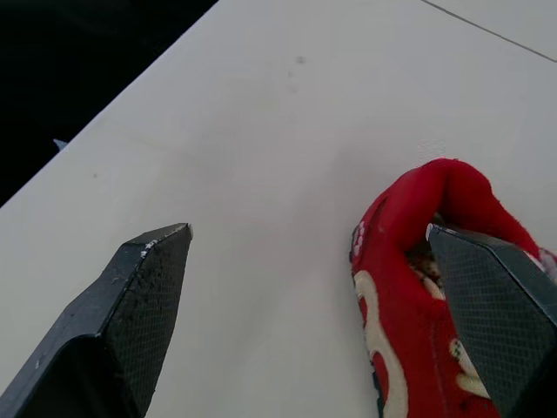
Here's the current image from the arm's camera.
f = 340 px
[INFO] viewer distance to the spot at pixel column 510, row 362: 6.6 cm
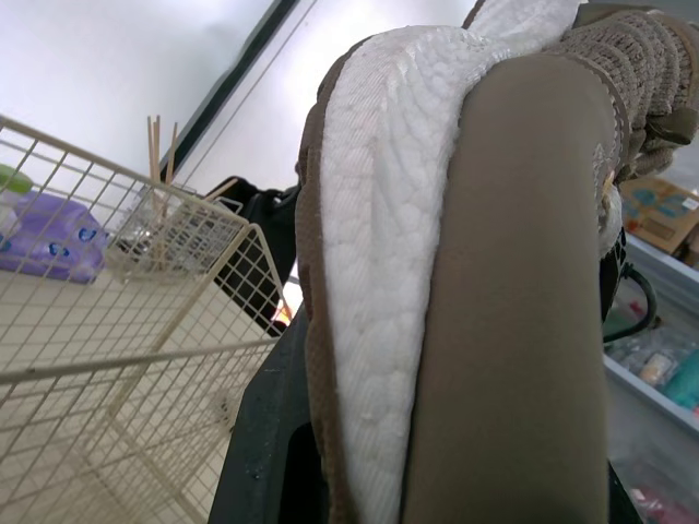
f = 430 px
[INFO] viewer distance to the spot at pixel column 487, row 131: 6.4 cm
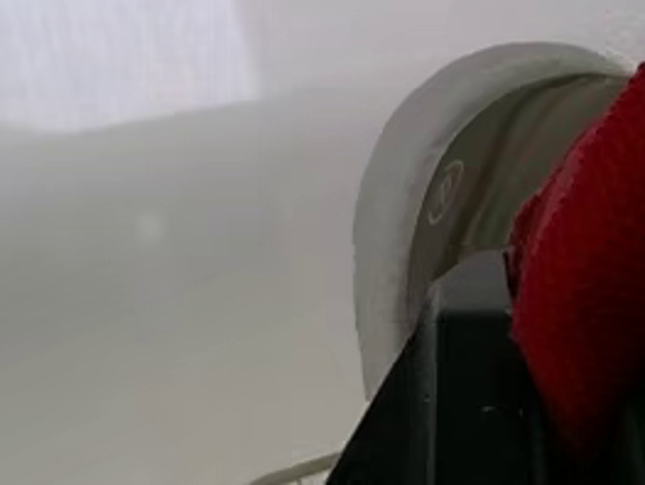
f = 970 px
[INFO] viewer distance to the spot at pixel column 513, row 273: 7.4 cm
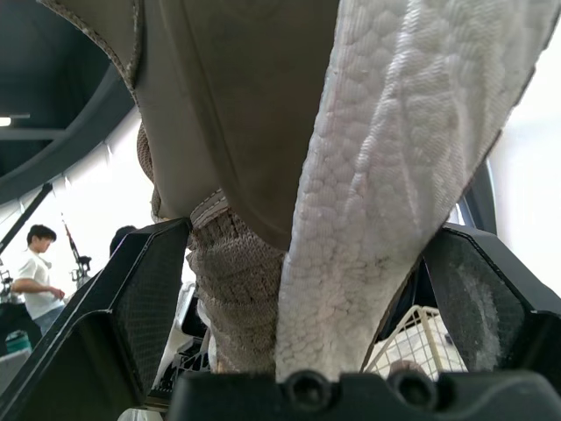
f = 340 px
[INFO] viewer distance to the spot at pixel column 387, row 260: 9.0 cm
